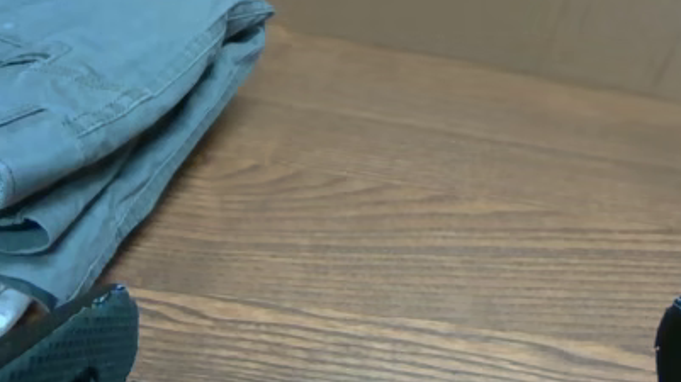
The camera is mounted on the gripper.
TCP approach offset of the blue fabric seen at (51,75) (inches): 7.4
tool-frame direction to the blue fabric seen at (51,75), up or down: down
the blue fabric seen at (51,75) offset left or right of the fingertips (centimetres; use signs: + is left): 17.9
